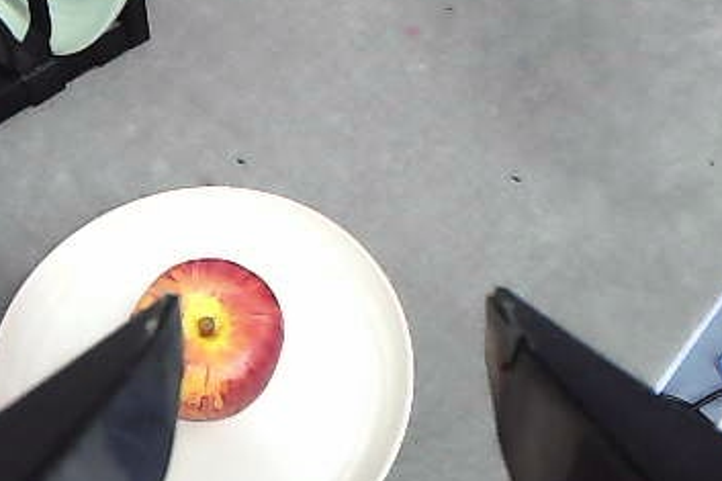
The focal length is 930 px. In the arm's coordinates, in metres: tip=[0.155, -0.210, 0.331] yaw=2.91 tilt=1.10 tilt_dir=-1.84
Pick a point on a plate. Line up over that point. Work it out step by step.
Plate: at (322, 461)
Going straight down, the gripper lands: below the picture
Offset right in the picture ≈ 0.015 m
Offset up in the picture ≈ 0.112 m
Picture right, in the arm's axes = (cos(yaw), sin(yaw)) = (cos(2.91), sin(2.91)) = (-0.973, 0.230)
Picture up, in the arm's axes = (-sin(yaw), cos(yaw)) = (-0.230, -0.973)
Move = offset right × picture right + offset up × picture up = 0.015 × (-0.973, 0.230) + 0.112 × (-0.230, -0.973) = (-0.040, -0.106) m
New position = tip + move = (0.155, -0.210) + (-0.040, -0.106) = (0.115, -0.316) m
Length of the move = √((-0.040)² + (-0.106)²) = 0.113 m
Lined up before moving (within 0.02 m)? 0.113 ≥ 0.02, so no
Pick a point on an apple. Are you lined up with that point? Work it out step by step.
Apple: at (213, 334)
Going straight down, the gripper lands: below the picture
Offset right in the picture ≈ -0.039 m
Offset up in the picture ≈ 0.157 m
Picture right, in the arm's axes = (cos(yaw), sin(yaw)) = (cos(2.91), sin(2.91)) = (-0.973, 0.230)
Picture up, in the arm's axes = (-sin(yaw), cos(yaw)) = (-0.230, -0.973)
Move = offset right × picture right + offset up × picture up = -0.039 × (-0.973, 0.230) + 0.157 × (-0.230, -0.973) = (0.002, -0.162) m
New position = tip + move = (0.155, -0.210) + (0.002, -0.162) = (0.157, -0.372) m
Length of the move = √(0.002² + (-0.162)²) = 0.162 m
Lined up (within 0.02 m)? 0.162 ≥ 0.02, so no
